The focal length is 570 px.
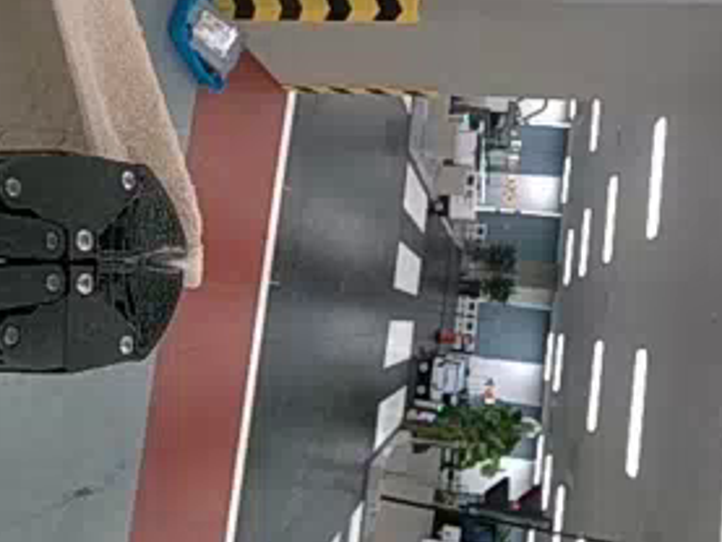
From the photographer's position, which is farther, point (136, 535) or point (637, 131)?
point (637, 131)

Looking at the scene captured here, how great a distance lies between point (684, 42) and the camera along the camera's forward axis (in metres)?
1.951

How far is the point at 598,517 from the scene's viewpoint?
272.72 inches

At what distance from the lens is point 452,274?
1317.3 centimetres

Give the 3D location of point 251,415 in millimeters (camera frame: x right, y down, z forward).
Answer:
(-580, 768, 3038)

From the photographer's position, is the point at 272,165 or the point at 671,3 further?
the point at 272,165

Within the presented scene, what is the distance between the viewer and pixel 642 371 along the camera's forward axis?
562.6cm

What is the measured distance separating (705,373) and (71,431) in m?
4.064

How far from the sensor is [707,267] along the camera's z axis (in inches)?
164.11

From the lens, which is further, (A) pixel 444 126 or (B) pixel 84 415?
(A) pixel 444 126

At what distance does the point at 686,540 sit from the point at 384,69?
3.933 m

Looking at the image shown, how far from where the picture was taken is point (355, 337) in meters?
5.062

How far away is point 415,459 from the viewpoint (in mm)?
9160

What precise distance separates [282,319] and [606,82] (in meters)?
2.089

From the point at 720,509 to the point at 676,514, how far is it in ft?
2.914

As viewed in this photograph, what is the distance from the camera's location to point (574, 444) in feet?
29.898

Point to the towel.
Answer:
(113, 76)

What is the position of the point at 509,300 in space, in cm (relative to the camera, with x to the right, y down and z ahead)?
(401.0, 80.5, 1520.1)
